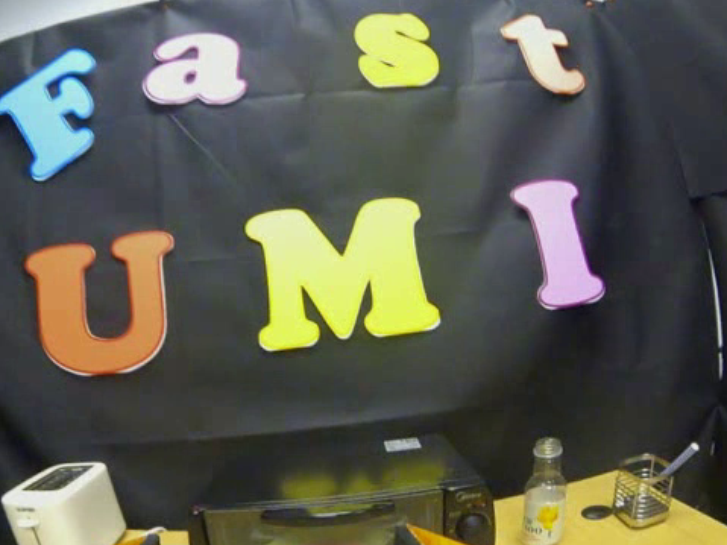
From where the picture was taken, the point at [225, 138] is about 34.8 inches away.
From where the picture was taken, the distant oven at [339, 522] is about 16.7 inches away.
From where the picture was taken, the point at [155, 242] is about 33.3 inches away.
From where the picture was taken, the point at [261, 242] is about 34.3 inches away.
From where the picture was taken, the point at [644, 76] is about 38.9 inches away.
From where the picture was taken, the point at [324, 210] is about 35.4 inches away.
